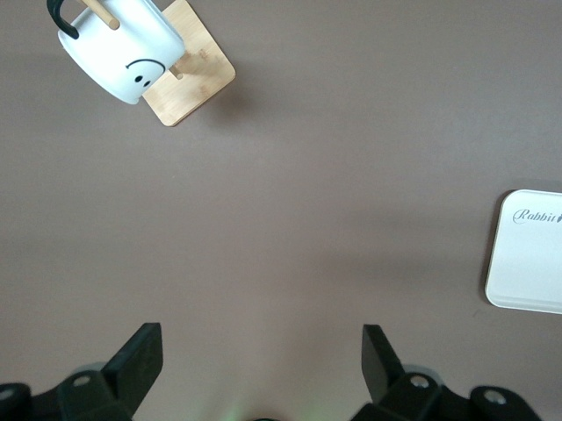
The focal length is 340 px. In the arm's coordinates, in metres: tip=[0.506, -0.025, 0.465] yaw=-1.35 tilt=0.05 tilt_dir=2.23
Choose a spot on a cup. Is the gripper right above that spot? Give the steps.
Cup: at (118, 53)
Going straight down, the gripper lands at: (290, 219)
Gap right in the image ≈ -0.143 m
Gap up in the image ≈ 0.194 m
Image right, in the arm's axes = (cos(yaw), sin(yaw)) = (cos(-1.35), sin(-1.35)) = (0.219, -0.976)
Image up, in the arm's axes = (-sin(yaw), cos(yaw)) = (0.976, 0.219)
Move = gap right * image right + gap up * image up = -0.143 * (0.219, -0.976) + 0.194 * (0.976, 0.219) = (0.158, 0.182) m
New position = tip + move = (0.506, -0.025) + (0.158, 0.182) = (0.664, 0.157) m
Length of the move = sqrt(0.158^2 + 0.182^2) = 0.241 m
Lined up (within 0.02 m)? 0.241 >= 0.02, so no
